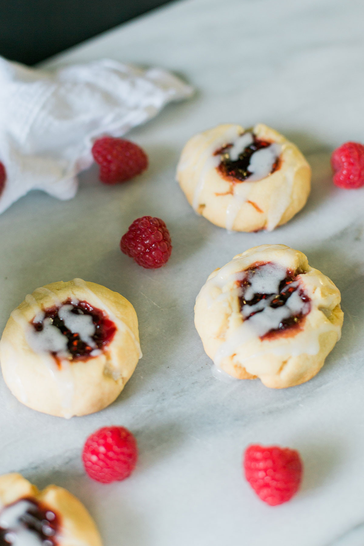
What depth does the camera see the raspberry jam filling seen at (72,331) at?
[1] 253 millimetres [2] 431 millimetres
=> 1
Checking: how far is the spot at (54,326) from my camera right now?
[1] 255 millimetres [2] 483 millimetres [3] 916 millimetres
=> 1
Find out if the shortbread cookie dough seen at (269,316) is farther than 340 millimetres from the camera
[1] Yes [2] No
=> 2
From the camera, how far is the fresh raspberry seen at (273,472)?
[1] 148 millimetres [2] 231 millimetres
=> 2
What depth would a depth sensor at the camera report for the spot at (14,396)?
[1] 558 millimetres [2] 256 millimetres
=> 2
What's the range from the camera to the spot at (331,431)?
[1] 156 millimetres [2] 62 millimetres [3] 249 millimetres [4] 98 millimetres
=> 3
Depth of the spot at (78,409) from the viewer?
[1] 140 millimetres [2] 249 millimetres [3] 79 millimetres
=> 2
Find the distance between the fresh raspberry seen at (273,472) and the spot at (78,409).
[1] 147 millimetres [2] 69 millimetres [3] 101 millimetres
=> 2
